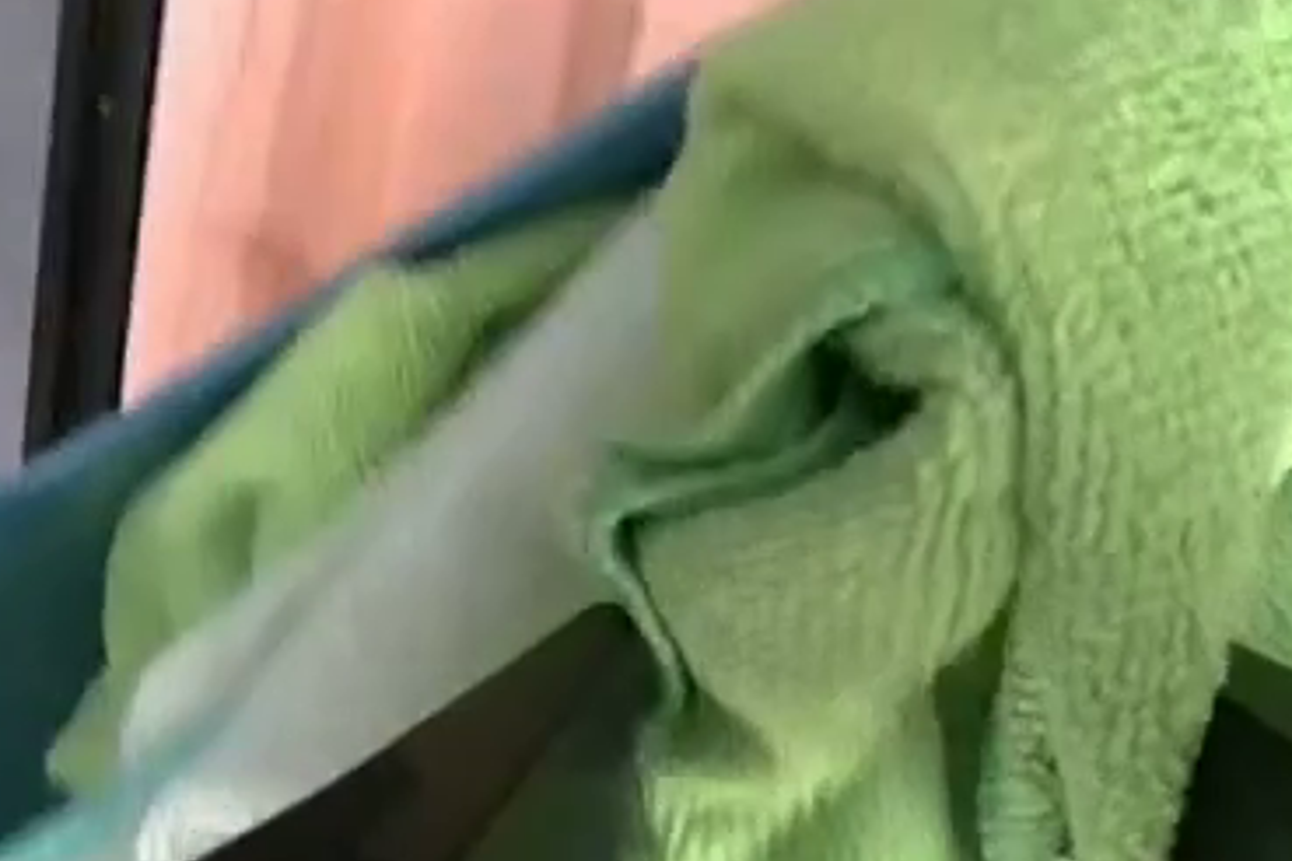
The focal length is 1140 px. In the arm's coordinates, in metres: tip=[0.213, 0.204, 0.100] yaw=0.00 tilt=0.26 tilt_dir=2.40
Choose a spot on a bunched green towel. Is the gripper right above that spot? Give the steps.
Bunched green towel: pixel (1041, 351)
Spot straight below the gripper: (888, 645)
Gap right in the picture: about 0.012 m
Gap up in the picture: about 0.030 m
Picture right, in the arm's axes = (cos(yaw), sin(yaw)) = (cos(0.00), sin(0.00)) = (1.000, 0.000)
Picture up, in the arm's axes = (-sin(yaw), cos(yaw)) = (0.000, 1.000)
Move = gap right * picture right + gap up * picture up = 0.012 * (1.000, 0.000) + 0.030 * (0.000, 1.000) = (0.012, 0.030) m
Target = tip + move = (0.213, 0.204) + (0.012, 0.030) = (0.225, 0.234) m
Distance to move = sqrt(0.012^2 + 0.030^2) = 0.032 m
Lined up (within 0.02 m)? 0.032 >= 0.02, so no
